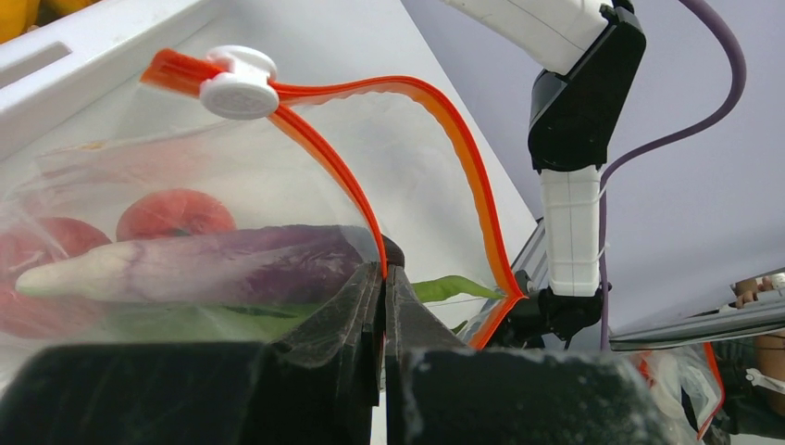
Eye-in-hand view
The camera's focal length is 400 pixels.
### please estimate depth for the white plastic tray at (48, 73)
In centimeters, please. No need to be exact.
17

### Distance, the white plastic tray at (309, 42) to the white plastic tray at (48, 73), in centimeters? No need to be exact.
40

